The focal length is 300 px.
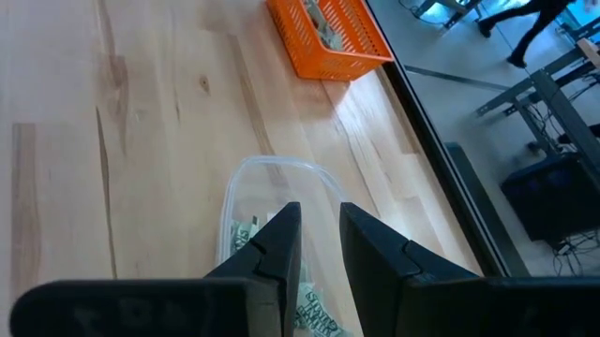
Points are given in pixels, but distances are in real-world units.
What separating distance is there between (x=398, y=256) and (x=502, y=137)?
3.150 meters

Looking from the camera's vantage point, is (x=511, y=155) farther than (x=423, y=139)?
Yes

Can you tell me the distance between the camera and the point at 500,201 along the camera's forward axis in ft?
7.042

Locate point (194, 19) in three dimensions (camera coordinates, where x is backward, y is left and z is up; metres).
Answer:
(-0.300, 0.103, 0.146)

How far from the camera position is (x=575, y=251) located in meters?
2.254

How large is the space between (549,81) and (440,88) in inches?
29.69

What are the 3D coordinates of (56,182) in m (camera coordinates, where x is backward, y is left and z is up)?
(-0.182, 0.146, -0.009)

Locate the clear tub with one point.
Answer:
(272, 202)

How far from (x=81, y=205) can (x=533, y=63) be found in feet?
15.631

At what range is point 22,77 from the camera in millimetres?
198

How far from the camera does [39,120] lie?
0.192 m

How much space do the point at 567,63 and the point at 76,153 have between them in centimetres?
301.7

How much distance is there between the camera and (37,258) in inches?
6.38

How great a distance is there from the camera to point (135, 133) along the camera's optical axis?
0.719 feet

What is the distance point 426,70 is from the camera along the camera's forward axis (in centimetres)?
252.2

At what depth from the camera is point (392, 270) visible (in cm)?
6.6

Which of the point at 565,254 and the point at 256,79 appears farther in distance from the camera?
the point at 565,254

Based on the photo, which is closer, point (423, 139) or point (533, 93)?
point (423, 139)
